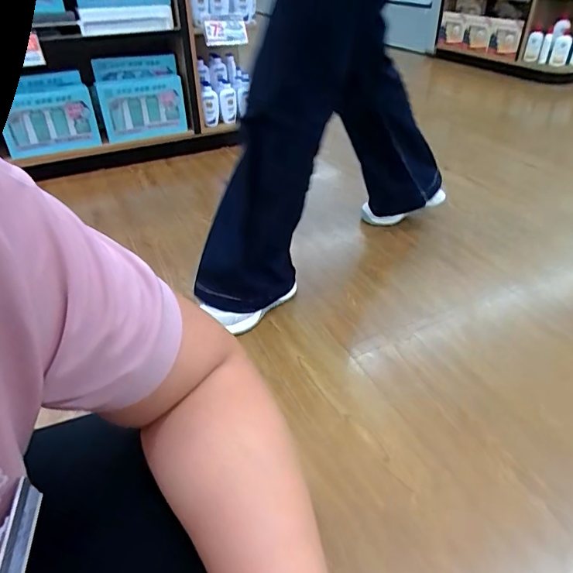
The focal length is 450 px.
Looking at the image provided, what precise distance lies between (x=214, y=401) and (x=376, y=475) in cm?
50.4

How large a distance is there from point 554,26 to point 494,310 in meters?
1.43

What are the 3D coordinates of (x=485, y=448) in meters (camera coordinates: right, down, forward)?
(0.329, 0.268, 0.739)

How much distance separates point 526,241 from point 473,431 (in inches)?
26.50

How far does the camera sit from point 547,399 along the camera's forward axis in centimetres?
82.3

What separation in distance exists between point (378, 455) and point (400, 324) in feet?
1.12

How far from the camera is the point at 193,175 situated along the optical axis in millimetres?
1656

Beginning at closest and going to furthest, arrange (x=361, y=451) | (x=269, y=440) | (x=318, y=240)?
(x=269, y=440), (x=361, y=451), (x=318, y=240)

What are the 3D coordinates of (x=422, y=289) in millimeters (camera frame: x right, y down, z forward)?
(328, 7, 1083)

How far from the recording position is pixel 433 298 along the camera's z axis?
1.04m

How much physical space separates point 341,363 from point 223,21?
4.632 ft

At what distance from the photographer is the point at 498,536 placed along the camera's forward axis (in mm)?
631

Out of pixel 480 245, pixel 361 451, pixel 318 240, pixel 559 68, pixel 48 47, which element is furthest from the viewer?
pixel 559 68

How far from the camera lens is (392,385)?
2.744 ft

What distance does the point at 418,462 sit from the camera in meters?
0.71

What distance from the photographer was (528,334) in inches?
37.67

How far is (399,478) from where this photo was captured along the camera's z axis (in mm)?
689

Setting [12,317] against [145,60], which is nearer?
[12,317]

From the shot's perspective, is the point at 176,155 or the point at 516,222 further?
the point at 176,155

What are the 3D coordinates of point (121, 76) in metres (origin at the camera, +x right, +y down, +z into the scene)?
(-0.597, -0.763, 1.627)

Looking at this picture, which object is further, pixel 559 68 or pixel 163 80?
pixel 559 68

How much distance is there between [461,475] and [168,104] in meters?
1.53

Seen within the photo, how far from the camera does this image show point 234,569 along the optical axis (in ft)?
0.82
